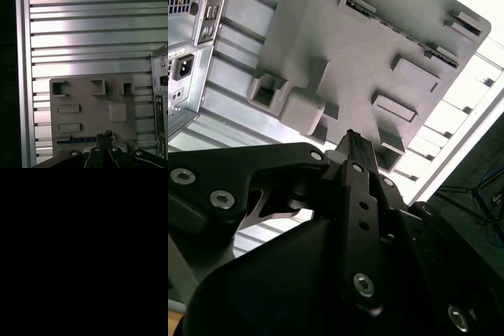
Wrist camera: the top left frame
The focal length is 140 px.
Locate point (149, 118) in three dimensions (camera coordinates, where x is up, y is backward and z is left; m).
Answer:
(-0.092, -0.353, -0.174)

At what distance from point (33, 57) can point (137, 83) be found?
11.29 inches

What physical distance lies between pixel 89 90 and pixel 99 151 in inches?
9.93

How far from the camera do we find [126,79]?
13.99 inches

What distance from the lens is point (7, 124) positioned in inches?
47.69

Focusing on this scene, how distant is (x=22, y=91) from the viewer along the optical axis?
1.228 feet

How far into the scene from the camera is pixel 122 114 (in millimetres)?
215

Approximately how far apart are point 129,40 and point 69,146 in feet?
1.044

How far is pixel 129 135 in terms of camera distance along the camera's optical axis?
0.347 meters

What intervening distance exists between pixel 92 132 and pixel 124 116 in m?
0.161

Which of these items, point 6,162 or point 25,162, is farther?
point 6,162

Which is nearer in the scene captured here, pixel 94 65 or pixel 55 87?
pixel 55 87

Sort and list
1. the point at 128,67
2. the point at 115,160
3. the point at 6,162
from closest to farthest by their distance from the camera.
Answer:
the point at 115,160 → the point at 128,67 → the point at 6,162

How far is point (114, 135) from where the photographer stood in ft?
1.083

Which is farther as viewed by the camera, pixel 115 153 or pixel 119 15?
pixel 119 15

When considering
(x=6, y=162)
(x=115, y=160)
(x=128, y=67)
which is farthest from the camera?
(x=6, y=162)

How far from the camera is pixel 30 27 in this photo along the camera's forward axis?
38.2 cm

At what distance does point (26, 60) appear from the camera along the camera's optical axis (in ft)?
1.241

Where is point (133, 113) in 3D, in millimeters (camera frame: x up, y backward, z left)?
(-76, -351, -129)

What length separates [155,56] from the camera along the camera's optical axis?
345 mm

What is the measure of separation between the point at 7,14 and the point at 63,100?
122.0 cm

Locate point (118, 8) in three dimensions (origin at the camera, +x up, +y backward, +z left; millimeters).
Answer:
(206, -371, -95)

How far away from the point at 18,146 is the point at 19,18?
114.2cm
